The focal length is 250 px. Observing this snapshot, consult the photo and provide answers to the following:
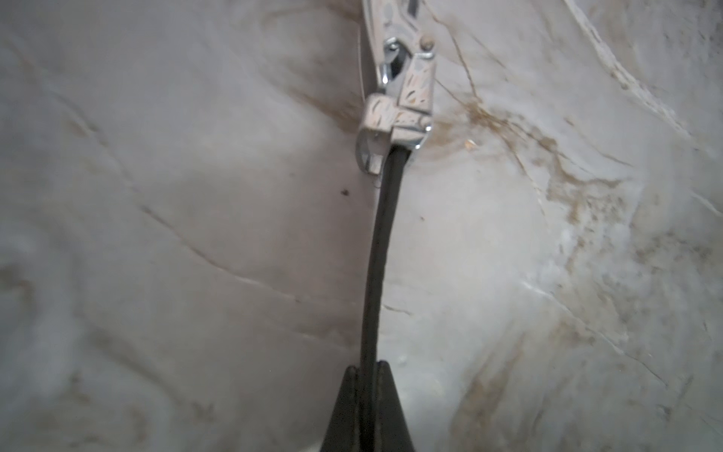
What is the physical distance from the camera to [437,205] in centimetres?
11.0

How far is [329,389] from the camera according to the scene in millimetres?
94

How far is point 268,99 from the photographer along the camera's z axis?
3.51 inches

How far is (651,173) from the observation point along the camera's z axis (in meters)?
0.16

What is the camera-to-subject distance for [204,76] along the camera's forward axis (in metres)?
0.08

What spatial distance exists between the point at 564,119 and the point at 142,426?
8.50 inches

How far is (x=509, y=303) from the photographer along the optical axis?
0.12m

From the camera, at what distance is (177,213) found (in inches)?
3.15

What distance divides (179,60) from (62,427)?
0.348ft

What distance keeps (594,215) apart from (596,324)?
0.06 meters

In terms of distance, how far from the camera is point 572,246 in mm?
135

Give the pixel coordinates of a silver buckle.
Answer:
[403, 105]

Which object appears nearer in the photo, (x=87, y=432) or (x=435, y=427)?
(x=87, y=432)

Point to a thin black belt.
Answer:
(381,242)

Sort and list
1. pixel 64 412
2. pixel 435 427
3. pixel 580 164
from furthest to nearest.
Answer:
pixel 580 164, pixel 435 427, pixel 64 412

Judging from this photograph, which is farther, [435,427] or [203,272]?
[435,427]

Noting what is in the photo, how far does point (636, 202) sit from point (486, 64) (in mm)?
126

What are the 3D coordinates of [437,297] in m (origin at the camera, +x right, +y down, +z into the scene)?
(0.035, 0.025, 0.109)

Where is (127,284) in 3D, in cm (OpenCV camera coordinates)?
(-6.9, 1.4, 7.6)
